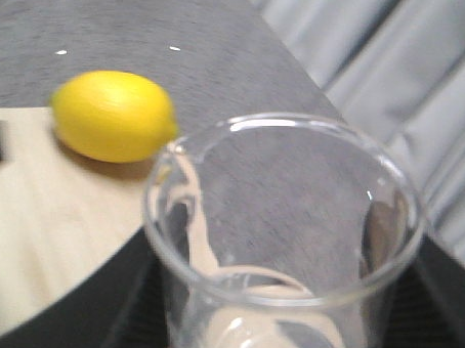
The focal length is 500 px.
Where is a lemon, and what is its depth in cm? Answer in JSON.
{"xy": [113, 116], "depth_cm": 33.4}
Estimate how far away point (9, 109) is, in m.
0.36
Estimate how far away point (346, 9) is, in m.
0.68
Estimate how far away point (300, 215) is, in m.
0.12
